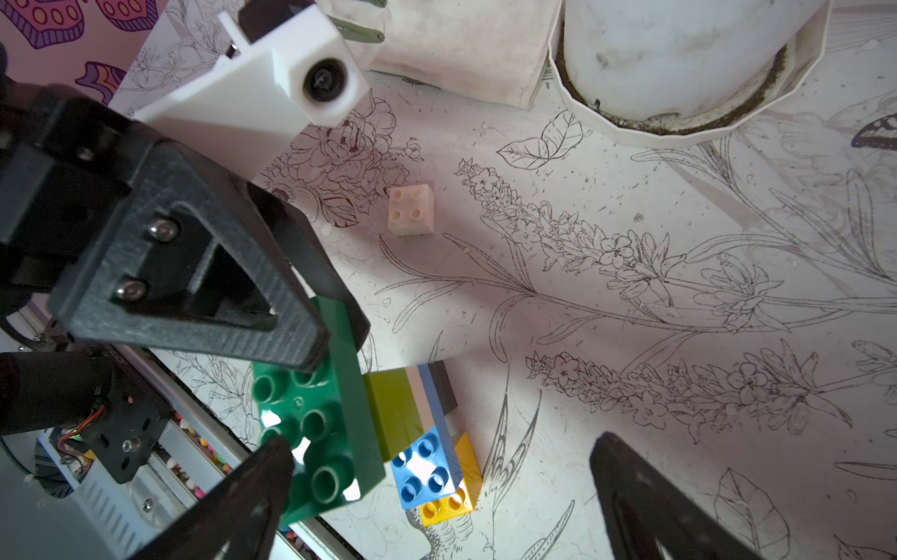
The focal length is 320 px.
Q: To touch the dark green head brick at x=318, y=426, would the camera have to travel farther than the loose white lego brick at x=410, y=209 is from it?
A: no
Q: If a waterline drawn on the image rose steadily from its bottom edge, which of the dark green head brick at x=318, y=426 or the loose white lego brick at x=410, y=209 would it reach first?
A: the dark green head brick
